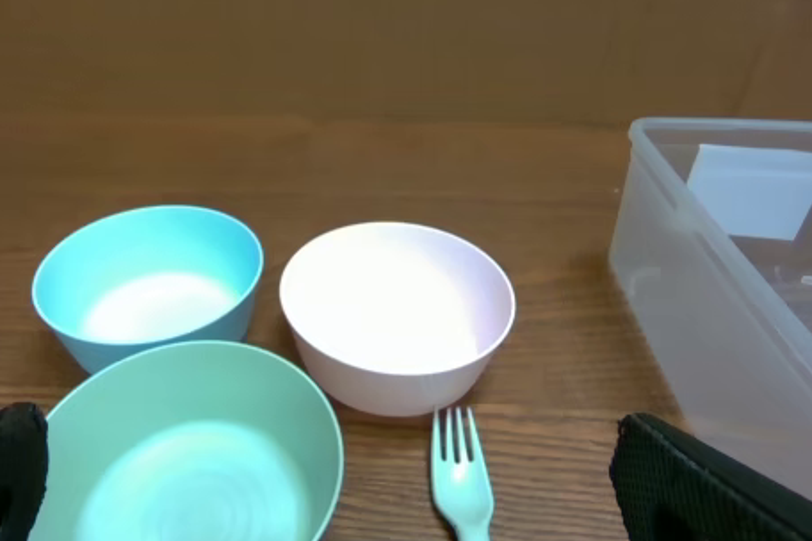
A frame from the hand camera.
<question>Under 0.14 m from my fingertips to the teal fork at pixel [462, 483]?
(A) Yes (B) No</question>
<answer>B</answer>
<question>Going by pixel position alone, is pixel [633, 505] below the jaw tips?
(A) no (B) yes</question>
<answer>B</answer>
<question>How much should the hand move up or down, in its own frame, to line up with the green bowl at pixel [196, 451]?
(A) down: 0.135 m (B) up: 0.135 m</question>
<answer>A</answer>
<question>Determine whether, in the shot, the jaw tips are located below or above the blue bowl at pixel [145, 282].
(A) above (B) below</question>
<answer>B</answer>
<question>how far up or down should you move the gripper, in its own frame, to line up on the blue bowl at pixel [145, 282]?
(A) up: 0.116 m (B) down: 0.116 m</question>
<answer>B</answer>
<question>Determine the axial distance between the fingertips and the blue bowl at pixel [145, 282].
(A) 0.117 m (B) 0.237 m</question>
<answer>B</answer>
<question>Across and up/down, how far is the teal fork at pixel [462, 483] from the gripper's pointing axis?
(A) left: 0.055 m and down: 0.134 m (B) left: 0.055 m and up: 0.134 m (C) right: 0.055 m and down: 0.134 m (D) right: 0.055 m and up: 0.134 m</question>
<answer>C</answer>
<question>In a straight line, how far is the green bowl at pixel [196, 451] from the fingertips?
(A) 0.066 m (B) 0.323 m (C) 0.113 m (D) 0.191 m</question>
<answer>D</answer>
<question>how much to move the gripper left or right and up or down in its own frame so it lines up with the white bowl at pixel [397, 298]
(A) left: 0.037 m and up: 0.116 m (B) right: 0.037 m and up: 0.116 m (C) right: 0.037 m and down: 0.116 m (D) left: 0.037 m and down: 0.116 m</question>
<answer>C</answer>
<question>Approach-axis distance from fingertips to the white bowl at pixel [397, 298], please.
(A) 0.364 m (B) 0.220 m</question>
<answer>B</answer>
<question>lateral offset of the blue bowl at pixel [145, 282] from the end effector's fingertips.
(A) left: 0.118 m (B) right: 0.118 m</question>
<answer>A</answer>
